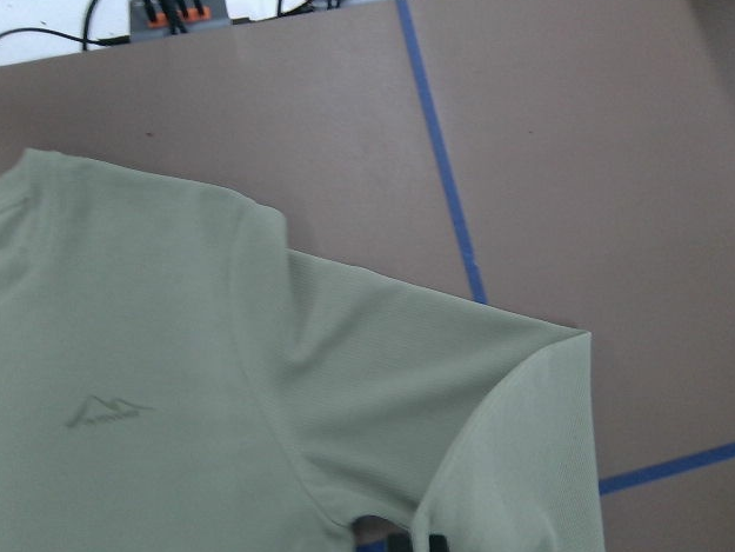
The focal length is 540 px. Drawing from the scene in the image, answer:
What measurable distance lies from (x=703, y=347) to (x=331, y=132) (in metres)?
0.322

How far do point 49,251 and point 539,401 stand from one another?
358 millimetres

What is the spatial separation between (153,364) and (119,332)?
0.110 feet

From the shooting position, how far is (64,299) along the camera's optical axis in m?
0.384

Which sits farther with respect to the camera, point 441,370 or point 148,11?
point 148,11

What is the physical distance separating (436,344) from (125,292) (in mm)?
225

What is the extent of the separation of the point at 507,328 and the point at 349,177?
16.3 centimetres

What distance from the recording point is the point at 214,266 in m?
0.394

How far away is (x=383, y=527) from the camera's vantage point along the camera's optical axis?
0.364 m

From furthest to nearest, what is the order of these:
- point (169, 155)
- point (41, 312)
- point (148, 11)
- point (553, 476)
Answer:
1. point (148, 11)
2. point (169, 155)
3. point (41, 312)
4. point (553, 476)

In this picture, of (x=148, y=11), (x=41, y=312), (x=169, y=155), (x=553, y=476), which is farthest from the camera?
(x=148, y=11)

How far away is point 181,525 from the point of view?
13.92 inches

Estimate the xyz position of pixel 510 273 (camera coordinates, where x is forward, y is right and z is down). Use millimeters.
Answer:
(404, 107, -2)

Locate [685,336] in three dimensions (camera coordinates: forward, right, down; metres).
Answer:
(0.400, 0.234, 0.044)

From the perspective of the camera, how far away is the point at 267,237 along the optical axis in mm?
386

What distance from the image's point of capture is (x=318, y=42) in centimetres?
43.6

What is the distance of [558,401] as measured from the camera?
1.217 ft

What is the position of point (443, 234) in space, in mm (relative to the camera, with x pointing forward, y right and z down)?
(408, 57, -31)

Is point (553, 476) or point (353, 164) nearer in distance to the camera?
point (553, 476)

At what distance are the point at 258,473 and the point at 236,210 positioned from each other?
7.30 inches

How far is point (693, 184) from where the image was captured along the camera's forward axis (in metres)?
0.426

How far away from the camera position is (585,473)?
0.364 meters

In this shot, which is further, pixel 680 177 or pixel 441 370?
pixel 680 177
